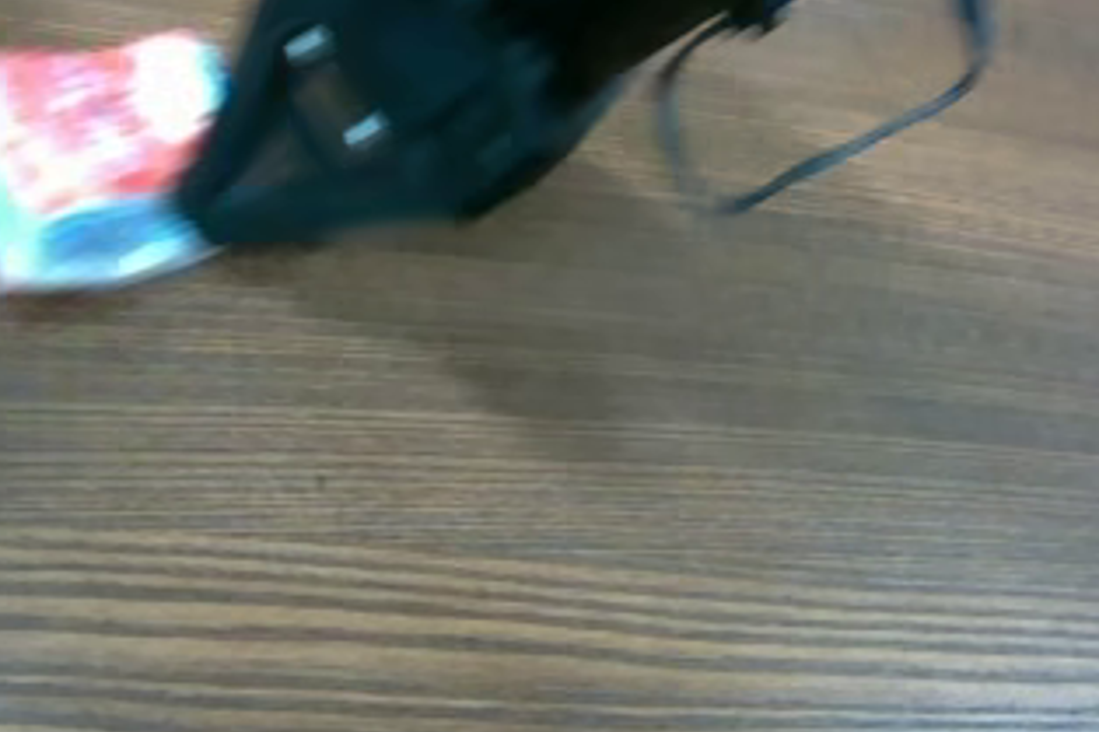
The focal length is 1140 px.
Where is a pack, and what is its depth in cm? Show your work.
Pixel: (61, 152)
Edge pixels: (58, 50), (73, 287)
Size in the image = √((73 - 58)² + (287 - 50)²) = 237 px
True size ≈ 5.8 cm
Distance = focal length · true size / size in the image = 1140 · 5.8 / 237 = 27.9 cm
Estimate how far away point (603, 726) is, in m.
0.25
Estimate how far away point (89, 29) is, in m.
0.32
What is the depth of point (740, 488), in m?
0.29
